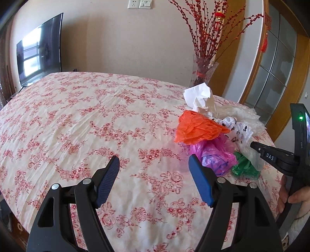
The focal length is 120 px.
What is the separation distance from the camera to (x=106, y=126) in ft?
0.74

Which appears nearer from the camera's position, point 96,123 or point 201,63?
point 96,123

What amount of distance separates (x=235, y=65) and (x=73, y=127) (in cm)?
103.3

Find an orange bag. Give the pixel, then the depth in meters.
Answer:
(195, 129), 0.167 meters

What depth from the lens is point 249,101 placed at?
110.8 cm

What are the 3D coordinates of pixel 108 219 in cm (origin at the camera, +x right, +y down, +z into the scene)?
(-5.6, 11.4, 10.4)

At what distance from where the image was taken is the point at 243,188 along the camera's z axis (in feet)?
0.20

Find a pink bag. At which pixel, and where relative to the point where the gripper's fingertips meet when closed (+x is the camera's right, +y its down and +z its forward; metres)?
(215,153), offset (0.090, 0.006, 0.027)

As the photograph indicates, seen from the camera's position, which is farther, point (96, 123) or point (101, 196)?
point (96, 123)

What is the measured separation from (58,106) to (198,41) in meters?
0.61

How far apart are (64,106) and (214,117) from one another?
0.41 meters

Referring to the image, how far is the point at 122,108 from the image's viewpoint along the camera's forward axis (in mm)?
280

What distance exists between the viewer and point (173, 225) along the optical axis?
0.363 feet

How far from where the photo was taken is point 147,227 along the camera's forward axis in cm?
10.6

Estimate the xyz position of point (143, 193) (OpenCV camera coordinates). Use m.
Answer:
(-0.015, 0.090, 0.143)

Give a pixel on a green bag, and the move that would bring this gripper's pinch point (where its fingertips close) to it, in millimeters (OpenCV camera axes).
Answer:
(244,166), offset (173, 44, 42)

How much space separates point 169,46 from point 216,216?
0.90 m

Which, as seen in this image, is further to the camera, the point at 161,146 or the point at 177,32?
the point at 177,32

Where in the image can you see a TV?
(38, 50)

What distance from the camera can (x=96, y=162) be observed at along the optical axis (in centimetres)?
16.3

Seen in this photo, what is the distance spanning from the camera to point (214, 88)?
82.5 cm

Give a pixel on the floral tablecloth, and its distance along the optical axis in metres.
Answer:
[77, 120], 0.223 metres
